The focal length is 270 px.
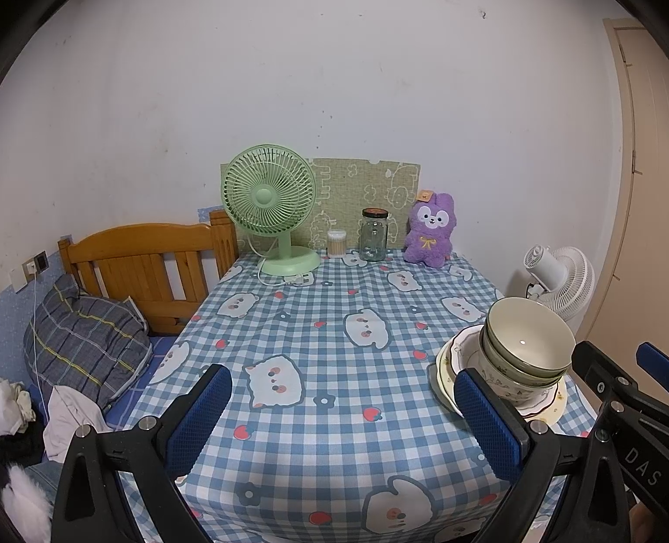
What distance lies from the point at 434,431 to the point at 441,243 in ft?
1.787

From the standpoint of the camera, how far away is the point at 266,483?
211 mm

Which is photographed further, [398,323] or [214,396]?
[398,323]

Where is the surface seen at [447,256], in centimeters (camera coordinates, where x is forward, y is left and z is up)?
(72.4, -32.5, 4.7)

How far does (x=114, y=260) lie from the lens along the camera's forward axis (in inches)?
31.48

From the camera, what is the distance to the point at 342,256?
0.776 meters

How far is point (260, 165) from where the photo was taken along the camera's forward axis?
20.38 inches

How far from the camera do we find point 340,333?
1.503 ft

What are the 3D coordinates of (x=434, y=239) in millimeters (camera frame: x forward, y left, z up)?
(705, -276, 92)

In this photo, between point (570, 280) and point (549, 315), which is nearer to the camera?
point (549, 315)

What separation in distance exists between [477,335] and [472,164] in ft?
2.004

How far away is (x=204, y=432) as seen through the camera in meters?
0.075

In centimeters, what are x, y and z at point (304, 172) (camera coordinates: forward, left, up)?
(54.5, 6.5, 21.2)

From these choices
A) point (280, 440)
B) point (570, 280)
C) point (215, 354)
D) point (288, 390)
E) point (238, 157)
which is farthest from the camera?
point (570, 280)

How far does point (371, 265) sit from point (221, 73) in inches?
29.43

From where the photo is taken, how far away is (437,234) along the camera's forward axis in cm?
70.2

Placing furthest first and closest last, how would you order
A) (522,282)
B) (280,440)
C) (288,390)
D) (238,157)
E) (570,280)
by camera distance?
(522,282), (570,280), (238,157), (288,390), (280,440)

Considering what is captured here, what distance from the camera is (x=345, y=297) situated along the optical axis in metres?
0.573

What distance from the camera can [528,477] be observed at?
3.8 centimetres

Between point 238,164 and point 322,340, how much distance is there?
1.338ft

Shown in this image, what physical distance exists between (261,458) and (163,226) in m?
0.798

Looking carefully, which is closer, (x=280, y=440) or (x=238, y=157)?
(x=280, y=440)

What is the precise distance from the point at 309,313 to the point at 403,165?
0.517 metres
